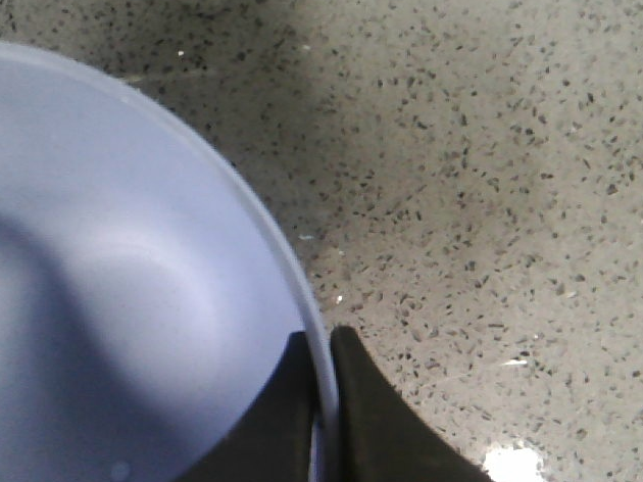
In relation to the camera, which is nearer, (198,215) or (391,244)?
(198,215)

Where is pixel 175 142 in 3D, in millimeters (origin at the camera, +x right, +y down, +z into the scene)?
(-33, -22, 114)

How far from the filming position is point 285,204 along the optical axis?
0.162 m

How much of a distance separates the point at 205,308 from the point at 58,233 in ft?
0.155

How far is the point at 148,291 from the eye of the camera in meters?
0.147

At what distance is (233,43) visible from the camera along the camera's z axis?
0.163 m

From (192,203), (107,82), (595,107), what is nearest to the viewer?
(107,82)

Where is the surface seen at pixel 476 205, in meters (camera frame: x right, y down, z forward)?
(0.049, -0.011, 0.156)

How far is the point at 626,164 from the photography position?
0.152 m

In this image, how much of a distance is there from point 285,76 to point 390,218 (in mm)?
57

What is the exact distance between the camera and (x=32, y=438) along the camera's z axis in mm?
146

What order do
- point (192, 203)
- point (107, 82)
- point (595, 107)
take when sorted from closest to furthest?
point (107, 82) < point (192, 203) < point (595, 107)

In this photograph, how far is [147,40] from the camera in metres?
0.166

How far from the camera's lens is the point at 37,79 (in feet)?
0.336

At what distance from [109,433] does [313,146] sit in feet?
0.345

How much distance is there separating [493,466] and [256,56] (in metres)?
0.150

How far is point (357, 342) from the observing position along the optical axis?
0.347 ft

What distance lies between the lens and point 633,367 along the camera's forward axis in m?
0.153

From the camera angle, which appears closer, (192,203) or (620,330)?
(192,203)

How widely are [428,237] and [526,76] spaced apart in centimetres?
5.8

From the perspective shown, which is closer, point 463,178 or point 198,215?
point 198,215

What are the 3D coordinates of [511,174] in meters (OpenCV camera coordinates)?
(0.059, -0.021, 0.155)

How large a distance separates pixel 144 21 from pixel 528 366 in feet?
0.544
